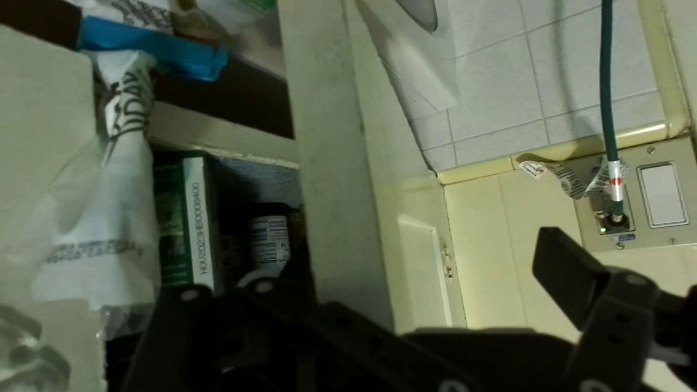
Relative to the camera, point (74, 96) sits at a depth of 158 mm.
Of point (582, 255) and point (75, 144), the more distant from the viewpoint is point (75, 144).
Point (66, 80) appears at a camera distance of 156 mm.
